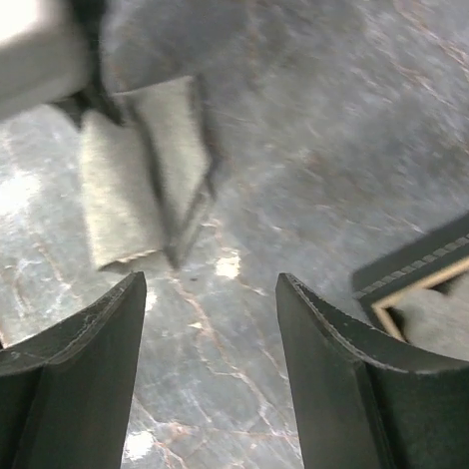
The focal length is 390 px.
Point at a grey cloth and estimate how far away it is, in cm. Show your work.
Location: (145, 167)
Endpoints: (82, 178), (209, 168)
Apparent size = sqrt((209 - 82)^2 + (178 - 168)^2) = 127 px
True size: about 6.9 cm
Distance from the camera = focal length * true size / apparent size = 390 * 6.9 / 127 = 21.2 cm
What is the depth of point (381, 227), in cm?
20.5
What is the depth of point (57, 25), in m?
0.06
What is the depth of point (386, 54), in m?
0.20
